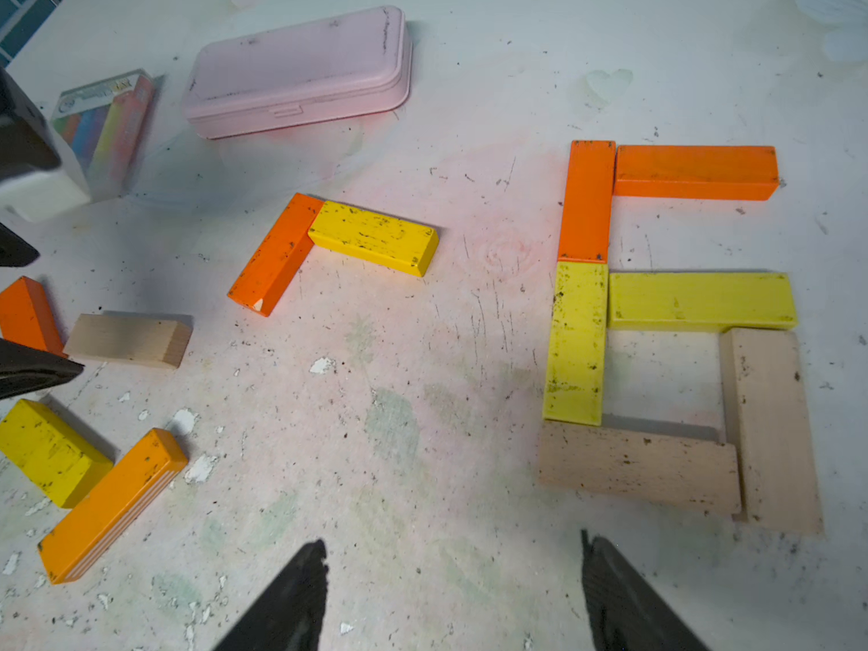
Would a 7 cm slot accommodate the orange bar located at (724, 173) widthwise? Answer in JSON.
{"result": true}

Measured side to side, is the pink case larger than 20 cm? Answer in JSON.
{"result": false}

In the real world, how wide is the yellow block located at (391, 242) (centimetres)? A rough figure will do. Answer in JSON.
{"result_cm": 3}

